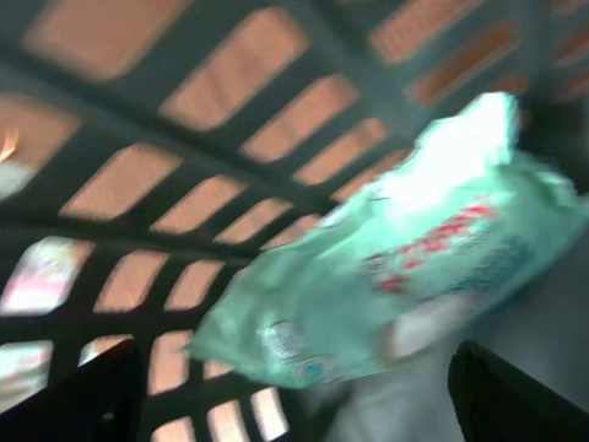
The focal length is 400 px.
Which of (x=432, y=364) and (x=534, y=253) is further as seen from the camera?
(x=432, y=364)

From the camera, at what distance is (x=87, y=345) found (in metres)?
0.108

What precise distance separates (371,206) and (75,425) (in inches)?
3.54

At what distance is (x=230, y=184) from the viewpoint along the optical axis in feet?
0.342

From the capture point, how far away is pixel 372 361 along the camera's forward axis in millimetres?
133

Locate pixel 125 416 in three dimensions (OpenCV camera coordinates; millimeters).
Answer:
(-37, 43, 87)

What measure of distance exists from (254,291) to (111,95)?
0.076m

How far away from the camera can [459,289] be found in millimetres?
121

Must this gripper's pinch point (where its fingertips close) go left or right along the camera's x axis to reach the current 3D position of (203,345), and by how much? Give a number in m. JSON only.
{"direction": "left", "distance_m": 0.030}

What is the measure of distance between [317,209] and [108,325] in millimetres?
71

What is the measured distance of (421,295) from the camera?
124 mm

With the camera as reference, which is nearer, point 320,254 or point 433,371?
point 320,254

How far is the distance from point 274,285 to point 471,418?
66 millimetres

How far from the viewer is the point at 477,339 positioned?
14.9cm

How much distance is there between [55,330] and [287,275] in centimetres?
6.6

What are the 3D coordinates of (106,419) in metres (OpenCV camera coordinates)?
(-0.039, 0.041, 0.082)

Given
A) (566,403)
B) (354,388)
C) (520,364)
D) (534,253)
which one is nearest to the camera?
(566,403)

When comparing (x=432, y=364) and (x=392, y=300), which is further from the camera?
(x=432, y=364)

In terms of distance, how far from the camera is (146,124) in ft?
0.255

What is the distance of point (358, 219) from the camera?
0.403 feet

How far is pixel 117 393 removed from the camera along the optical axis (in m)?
0.083

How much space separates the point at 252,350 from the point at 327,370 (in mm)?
26

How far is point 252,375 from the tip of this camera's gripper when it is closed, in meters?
0.043

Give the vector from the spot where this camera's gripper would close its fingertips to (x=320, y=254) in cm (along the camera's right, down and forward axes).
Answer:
(0.9, -2.3, 3.3)

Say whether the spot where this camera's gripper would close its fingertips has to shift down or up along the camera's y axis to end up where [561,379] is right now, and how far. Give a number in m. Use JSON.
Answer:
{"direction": "down", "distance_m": 0.020}

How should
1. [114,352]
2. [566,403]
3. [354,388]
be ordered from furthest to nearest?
[354,388], [114,352], [566,403]

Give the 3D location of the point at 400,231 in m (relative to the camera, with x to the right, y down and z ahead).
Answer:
(0.031, 0.003, 0.118)
